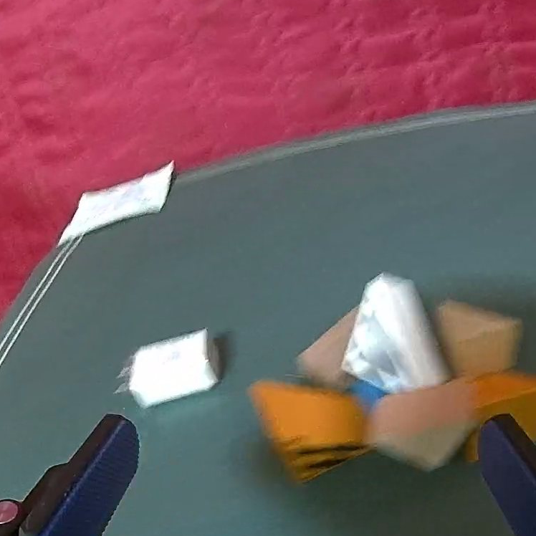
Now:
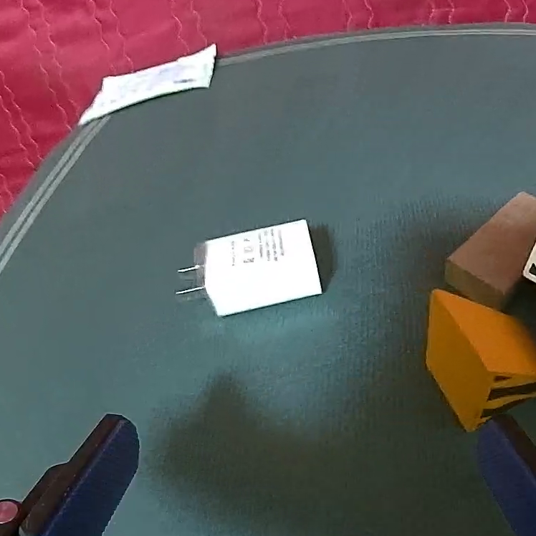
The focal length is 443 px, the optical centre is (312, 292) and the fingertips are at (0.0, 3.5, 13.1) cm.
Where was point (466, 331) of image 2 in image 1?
[275, 412]
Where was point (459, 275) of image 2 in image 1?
[304, 366]
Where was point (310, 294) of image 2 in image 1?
[210, 385]
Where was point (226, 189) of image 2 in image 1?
[166, 302]
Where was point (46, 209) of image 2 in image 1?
[32, 318]
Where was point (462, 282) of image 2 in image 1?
[306, 371]
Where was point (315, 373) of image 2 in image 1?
[205, 444]
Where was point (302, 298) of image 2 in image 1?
[204, 389]
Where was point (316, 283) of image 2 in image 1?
[212, 377]
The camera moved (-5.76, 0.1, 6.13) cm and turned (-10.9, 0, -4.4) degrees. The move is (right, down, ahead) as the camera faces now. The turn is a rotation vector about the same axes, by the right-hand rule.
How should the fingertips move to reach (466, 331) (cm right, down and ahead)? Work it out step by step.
Same point in image 1: (275, 412)
Lens distortion: small
Corrected for the turn = (275, 412) rotated by (10.9, 0, 4.4) degrees = (271, 322)
Disparity in x = 271 - 466 = -195 px
Pixels from centre = 271 - 312 = -41 px
Depth = (focal length · move right - pixels from centre · move ahead) / disparity = (443 · (-5.76) - (-41) · 6.13) / (-195) = (-2551.68 - (-251.33)) / (-195) = -2300.35 / (-195) = 11.8 cm
Right of the camera ≈ 4.3 cm
Down from the camera ≈ 1.1 cm
Offset = (right, down, depth) - fingertips = (4.3, 1.1, 11.8) - (0.0, 3.5, 13.1) = (4.3, -2.4, -1.3) cm
Is that point where the fingertips would close? no
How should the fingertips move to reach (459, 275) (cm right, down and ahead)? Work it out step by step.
Same point in image 1: (304, 366)
Lens distortion: small
Corrected for the turn = (304, 366) rotated by (10.9, 0, 4.4) degrees = (302, 280)
Disparity in x = 302 - 459 = -157 px
Pixels from centre = 302 - 312 = -10 px
Depth = (focal length · move right - pixels from centre · move ahead) / disparity = (443 · (-5.76) - (-10) · 6.13) / (-157) = (-2551.68 - (-61.3)) / (-157) = -2490.38 / (-157) = 15.9 cm
Right of the camera ≈ 5.5 cm
Down from the camera ≈ -0.6 cm
Offset = (right, down, depth) - fingertips = (5.5, -0.6, 15.9) - (0.0, 3.5, 13.1) = (5.5, -4.1, 2.8) cm
Is that point where the fingertips would close? no
